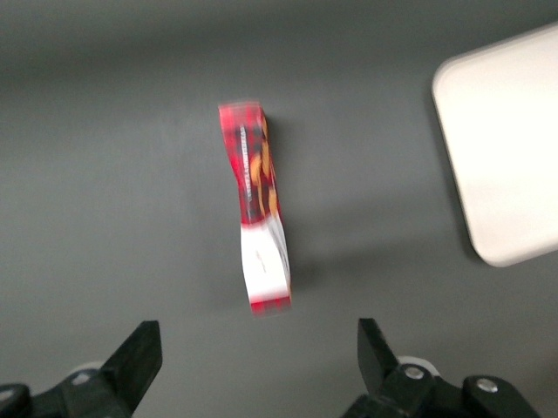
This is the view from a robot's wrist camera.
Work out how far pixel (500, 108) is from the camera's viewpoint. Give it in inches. about 16.7 inches
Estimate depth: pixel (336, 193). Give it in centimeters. about 43.5 centimeters
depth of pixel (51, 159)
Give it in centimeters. about 41.9 centimeters
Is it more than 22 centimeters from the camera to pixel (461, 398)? no
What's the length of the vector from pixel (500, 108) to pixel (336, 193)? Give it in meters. about 0.233 meters
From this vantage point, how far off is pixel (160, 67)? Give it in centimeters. about 40.9 centimeters
